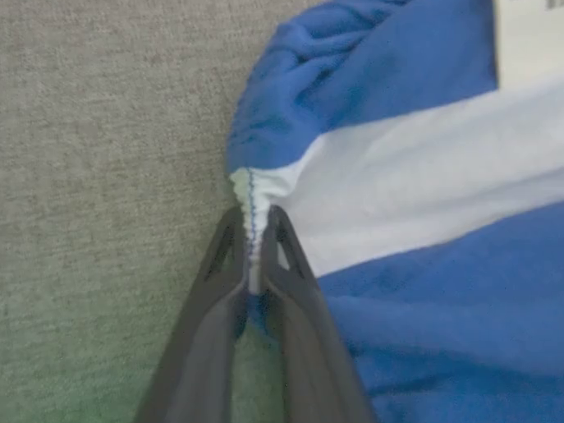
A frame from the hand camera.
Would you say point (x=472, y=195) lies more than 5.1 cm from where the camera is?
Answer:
Yep.
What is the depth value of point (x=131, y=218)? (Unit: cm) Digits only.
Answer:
9.3
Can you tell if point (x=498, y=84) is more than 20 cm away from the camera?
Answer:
Nope.
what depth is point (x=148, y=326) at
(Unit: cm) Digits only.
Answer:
9.0
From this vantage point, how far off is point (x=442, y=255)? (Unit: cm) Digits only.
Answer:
10.3
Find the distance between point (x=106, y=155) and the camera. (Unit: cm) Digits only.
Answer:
9.4
